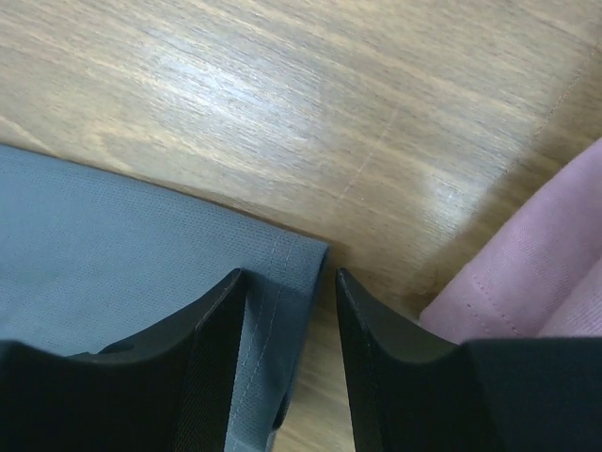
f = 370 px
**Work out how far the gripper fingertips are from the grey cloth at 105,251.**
roughly 88 millimeters

